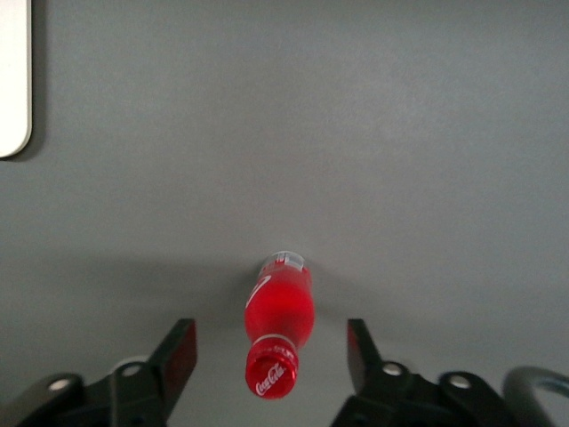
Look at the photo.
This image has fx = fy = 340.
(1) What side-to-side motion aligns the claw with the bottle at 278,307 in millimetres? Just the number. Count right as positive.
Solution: 3
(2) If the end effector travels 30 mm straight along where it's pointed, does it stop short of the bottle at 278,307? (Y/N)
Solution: Y
